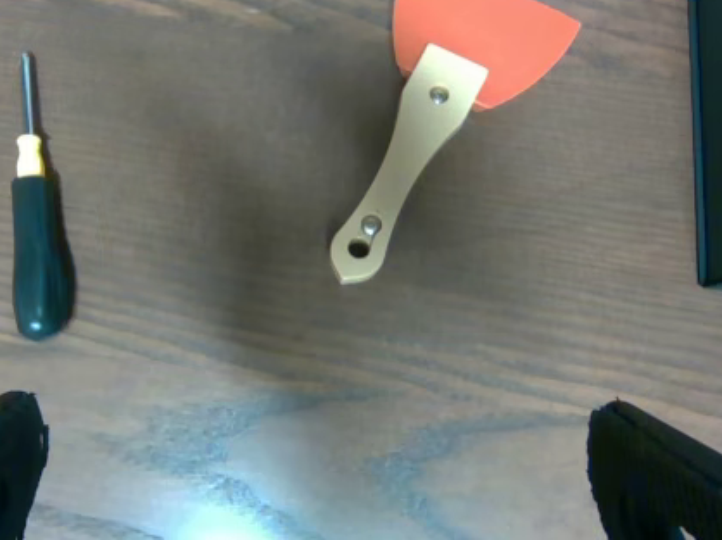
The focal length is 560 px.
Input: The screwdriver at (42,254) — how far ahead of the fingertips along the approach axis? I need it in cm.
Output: About 15.2 centimetres
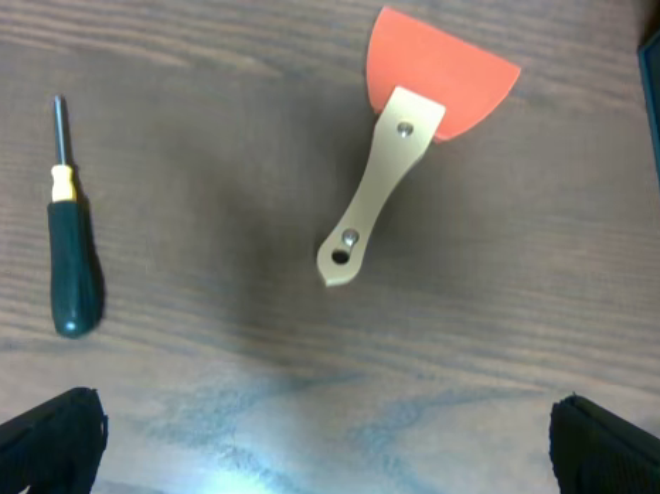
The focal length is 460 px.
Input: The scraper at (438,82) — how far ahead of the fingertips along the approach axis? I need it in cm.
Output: About 23.7 centimetres
